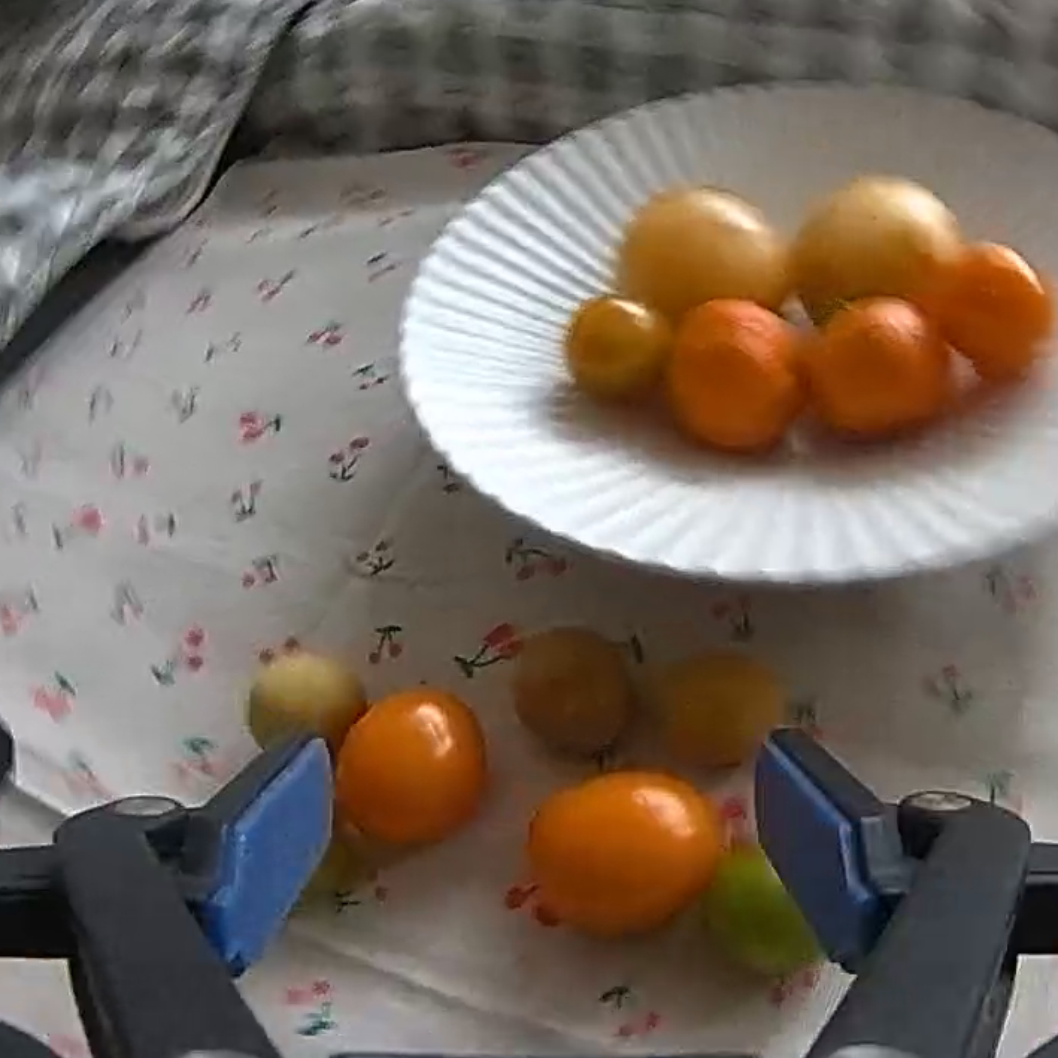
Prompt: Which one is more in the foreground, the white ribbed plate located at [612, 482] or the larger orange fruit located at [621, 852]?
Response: Measured from the camera, the closer of the white ribbed plate located at [612, 482] and the larger orange fruit located at [621, 852] is the larger orange fruit.

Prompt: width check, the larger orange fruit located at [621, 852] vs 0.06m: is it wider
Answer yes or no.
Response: no

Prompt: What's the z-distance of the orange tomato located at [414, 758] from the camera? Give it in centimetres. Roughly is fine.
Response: The orange tomato located at [414, 758] has a depth from the camera of 23cm.

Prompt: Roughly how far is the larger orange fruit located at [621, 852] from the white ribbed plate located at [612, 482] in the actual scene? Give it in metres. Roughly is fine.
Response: The estimated distance from the white ribbed plate located at [612, 482] to the larger orange fruit located at [621, 852] is 0.09m.

